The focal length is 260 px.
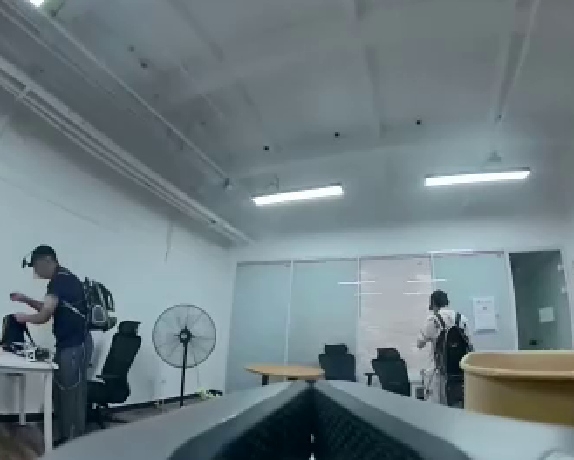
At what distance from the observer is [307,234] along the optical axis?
15.203ft

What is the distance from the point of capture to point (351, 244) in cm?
422.2

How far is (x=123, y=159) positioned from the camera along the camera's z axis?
261.8 cm

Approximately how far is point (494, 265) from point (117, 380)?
16.444 ft

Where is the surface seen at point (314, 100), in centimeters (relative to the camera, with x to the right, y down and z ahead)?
(32.1, -163.1, 313.8)

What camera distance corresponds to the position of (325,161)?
3.744 m

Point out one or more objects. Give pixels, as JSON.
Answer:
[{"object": "container", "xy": [566, 382]}]

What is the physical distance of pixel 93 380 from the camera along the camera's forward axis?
2194 mm

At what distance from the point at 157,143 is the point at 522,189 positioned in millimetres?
5745

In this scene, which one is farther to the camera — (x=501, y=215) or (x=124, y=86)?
(x=501, y=215)

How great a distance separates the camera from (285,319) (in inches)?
163.70

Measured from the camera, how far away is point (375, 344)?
3.440m

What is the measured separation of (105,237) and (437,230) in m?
4.581

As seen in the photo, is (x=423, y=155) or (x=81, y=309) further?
(x=423, y=155)

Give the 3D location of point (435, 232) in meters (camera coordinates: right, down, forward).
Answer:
(2.309, 0.006, 3.726)

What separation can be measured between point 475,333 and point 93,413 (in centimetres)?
477.9

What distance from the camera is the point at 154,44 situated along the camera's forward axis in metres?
2.508
